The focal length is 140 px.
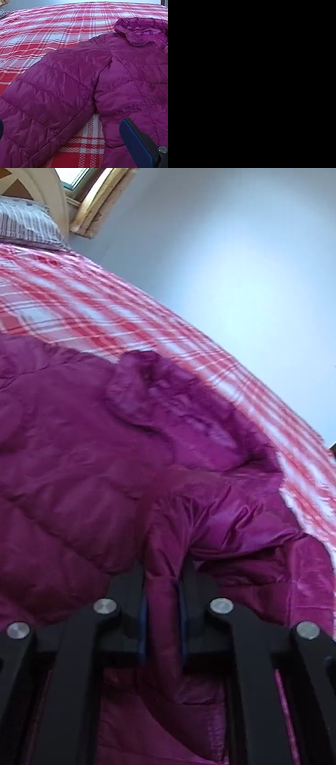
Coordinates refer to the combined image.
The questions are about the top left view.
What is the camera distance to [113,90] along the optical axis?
20.8cm

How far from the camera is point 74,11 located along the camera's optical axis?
778 mm

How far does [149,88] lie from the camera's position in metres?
0.198

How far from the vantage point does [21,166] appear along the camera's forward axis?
0.441 ft

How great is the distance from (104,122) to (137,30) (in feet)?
1.168

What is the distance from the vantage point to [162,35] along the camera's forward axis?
16.01 inches

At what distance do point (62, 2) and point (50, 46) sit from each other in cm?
195.6

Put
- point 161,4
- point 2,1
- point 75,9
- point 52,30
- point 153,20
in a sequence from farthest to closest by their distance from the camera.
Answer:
point 161,4
point 2,1
point 75,9
point 52,30
point 153,20

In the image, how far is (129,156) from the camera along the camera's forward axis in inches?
5.30

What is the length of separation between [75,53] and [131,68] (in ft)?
0.370

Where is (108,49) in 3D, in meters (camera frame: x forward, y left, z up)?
(0.303, -0.056, 0.074)

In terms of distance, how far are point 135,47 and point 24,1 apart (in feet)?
7.549

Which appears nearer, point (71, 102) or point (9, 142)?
point (9, 142)

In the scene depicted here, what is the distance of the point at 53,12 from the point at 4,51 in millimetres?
593

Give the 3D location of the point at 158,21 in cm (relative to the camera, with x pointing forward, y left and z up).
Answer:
(38.4, -25.6, 19.9)

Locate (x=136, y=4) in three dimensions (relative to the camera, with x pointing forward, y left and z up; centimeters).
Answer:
(109.3, -51.8, 72.1)

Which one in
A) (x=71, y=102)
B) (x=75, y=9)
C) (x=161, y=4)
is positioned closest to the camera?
(x=71, y=102)

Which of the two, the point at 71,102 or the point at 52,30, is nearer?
the point at 71,102

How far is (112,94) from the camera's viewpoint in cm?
20.3

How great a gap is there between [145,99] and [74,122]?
10.5 cm

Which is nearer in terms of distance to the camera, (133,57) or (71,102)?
(71,102)

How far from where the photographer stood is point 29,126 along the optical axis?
0.176 m

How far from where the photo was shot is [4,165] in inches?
5.02
